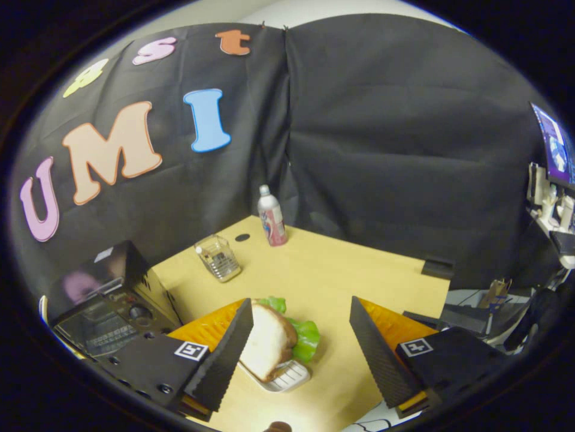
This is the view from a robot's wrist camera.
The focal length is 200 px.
Operator: how far past point (376,261) is point (335,115), depth-wise
Give it in cm. Reply in plain English.
Robot: It's 39.6 centimeters deeper.
Operator: So how far away from us is the pink-labelled bottle at pixel (271,217) in this picture, in cm? Reply in plain English.
Robot: Around 54.0 centimeters.
Operator: distance from camera to the small black block at pixel (438,267), in cm? Reply in plain English.
Robot: 30.8 centimeters, roughly.
Operator: What depth does the camera see the wooden table at pixel (335,270) at, in cm? Reply in plain English.
Robot: 41.5 centimeters from the camera.
Operator: How far is the sandwich at pixel (272,338) from where the picture was taken, in cm? Reply in plain English.
Robot: I'd say 16.2 centimeters.
